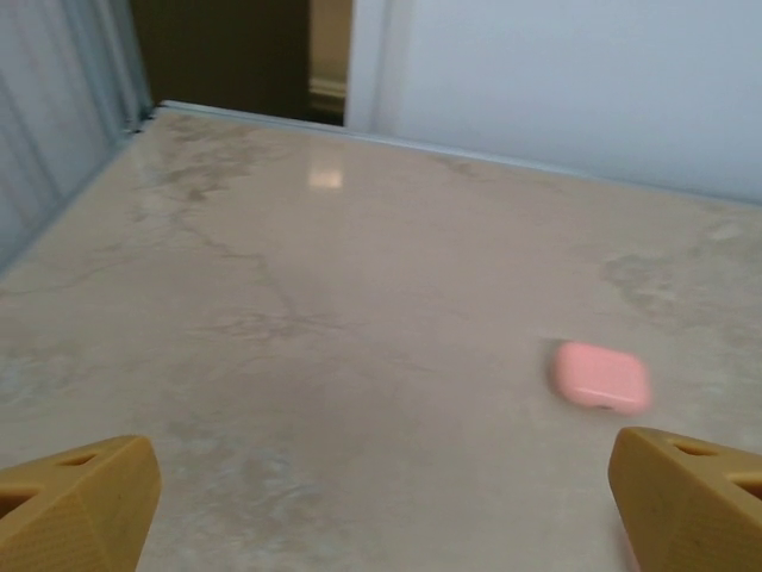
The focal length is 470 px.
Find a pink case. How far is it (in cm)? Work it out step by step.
Position in the image: (597, 375)
Endpoints: (555, 369), (650, 388)
Size in pixels = √((650 − 555)² + (388 − 369)²) = 97 px
Real size ≈ 6.1 cm
Depth = focal length × real size / size in pixels = 470 × 6.1 / 97 = 29.6 cm
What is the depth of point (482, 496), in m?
0.26
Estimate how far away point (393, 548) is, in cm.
23.3
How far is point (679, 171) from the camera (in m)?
0.58
